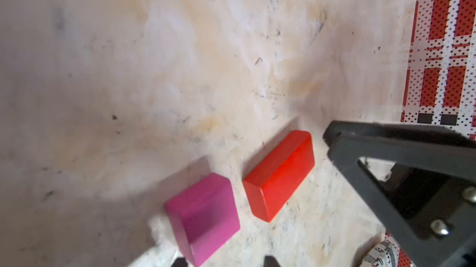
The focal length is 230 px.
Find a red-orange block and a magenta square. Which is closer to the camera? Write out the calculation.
Red-orange block: at (279, 174), depth: about 14.1 cm
Magenta square: at (202, 217), depth: about 10.4 cm
Depths: 10.4 < 14.1
Closer to the camera: magenta square
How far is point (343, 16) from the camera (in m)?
0.20
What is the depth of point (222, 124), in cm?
12.1
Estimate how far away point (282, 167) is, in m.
0.14
